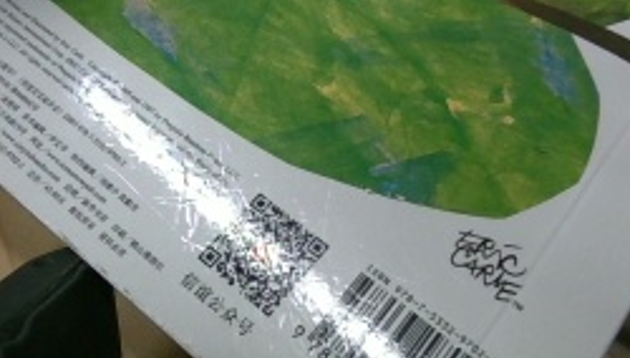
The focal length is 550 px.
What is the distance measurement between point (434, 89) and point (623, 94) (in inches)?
1.39

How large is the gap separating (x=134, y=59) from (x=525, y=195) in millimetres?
75

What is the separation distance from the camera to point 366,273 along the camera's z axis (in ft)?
0.282

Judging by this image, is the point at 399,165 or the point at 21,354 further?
the point at 399,165

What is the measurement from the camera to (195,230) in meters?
0.091

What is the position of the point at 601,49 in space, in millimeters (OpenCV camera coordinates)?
(55, -25, 106)

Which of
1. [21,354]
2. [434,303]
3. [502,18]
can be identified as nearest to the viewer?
[21,354]

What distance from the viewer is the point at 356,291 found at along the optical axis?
3.33 inches

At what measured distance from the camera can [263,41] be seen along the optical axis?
0.107m

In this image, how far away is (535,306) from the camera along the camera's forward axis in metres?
0.082

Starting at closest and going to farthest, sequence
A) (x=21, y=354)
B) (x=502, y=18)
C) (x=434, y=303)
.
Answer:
1. (x=21, y=354)
2. (x=434, y=303)
3. (x=502, y=18)

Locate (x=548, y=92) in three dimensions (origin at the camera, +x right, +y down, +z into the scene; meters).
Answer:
(0.043, -0.016, 0.101)

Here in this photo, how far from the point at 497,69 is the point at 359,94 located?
0.087 ft

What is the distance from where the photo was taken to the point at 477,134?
0.096 meters

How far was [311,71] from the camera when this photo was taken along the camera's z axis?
0.340ft

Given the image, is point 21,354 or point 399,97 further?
point 399,97

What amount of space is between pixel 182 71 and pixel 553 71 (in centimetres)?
6.9

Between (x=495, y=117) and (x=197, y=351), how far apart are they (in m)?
0.065

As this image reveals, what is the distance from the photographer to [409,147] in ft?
0.314

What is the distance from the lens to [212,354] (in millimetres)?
82

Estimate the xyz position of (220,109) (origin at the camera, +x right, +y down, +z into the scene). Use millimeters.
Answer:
(-17, -12, 101)

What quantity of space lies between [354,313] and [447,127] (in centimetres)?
3.7
